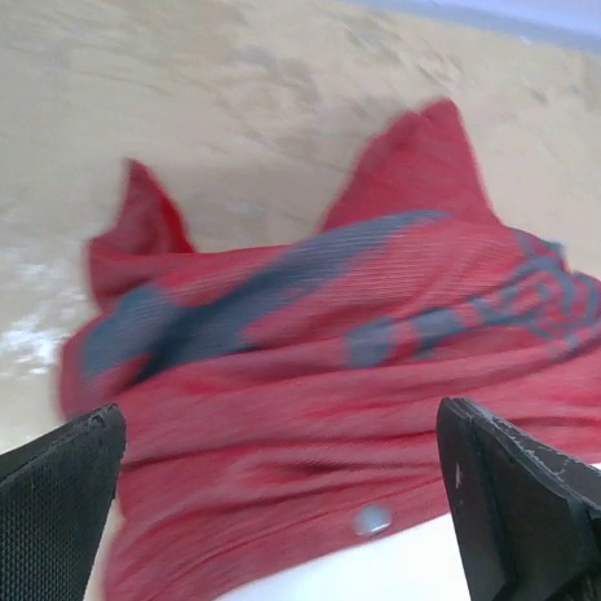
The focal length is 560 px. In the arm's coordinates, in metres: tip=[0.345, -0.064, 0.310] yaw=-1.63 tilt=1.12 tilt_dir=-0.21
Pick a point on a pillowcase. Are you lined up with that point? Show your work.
Pillowcase: pixel (344, 350)
Going straight down, the gripper lands at: (224, 428)
Error right in the image: about 0.054 m
Error up in the image: about 0.037 m
Image right, in the arm's axes = (cos(yaw), sin(yaw)) = (cos(-1.63), sin(-1.63)) = (-0.059, -0.998)
Image up, in the arm's axes = (-sin(yaw), cos(yaw)) = (0.998, -0.059)
Move = error right * image right + error up * image up = 0.054 * (-0.059, -0.998) + 0.037 * (0.998, -0.059) = (0.034, -0.056) m
Target = tip + move = (0.345, -0.064) + (0.034, -0.056) = (0.379, -0.120) m
Length of the move = sqrt(0.034^2 + (-0.056)^2) = 0.066 m
Lined up (within 0.02 m)? 0.066 >= 0.02, so no
